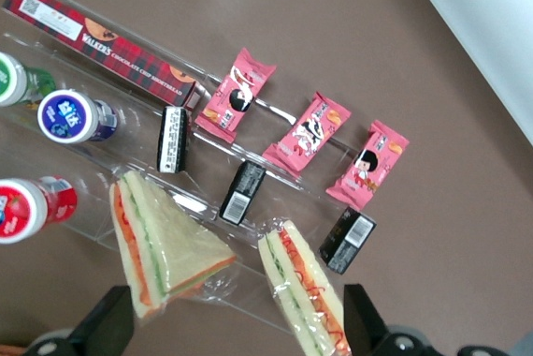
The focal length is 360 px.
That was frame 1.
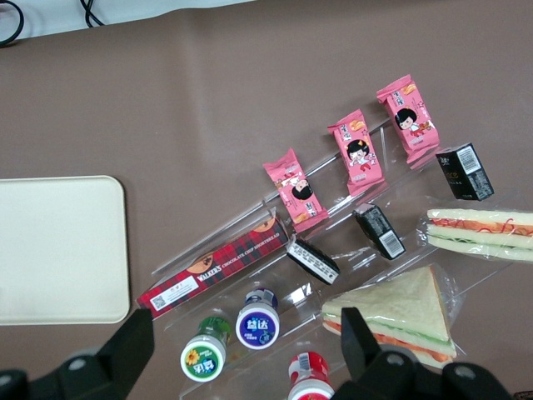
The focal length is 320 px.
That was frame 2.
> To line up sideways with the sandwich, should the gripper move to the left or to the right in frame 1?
left
